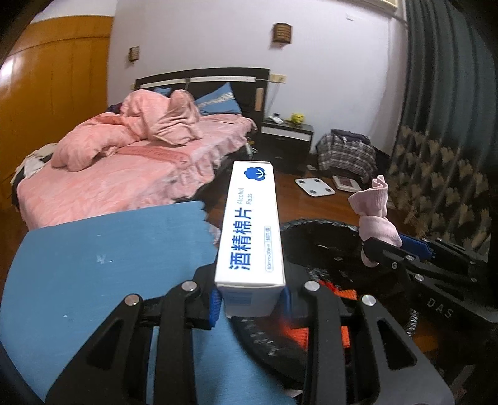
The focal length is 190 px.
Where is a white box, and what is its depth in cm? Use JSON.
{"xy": [249, 279], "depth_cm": 7.9}
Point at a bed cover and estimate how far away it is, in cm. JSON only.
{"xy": [120, 182], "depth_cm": 62.0}
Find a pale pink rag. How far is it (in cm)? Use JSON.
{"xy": [369, 203], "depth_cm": 14.8}
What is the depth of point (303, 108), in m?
1.798
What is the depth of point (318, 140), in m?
1.918
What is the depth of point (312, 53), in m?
1.456
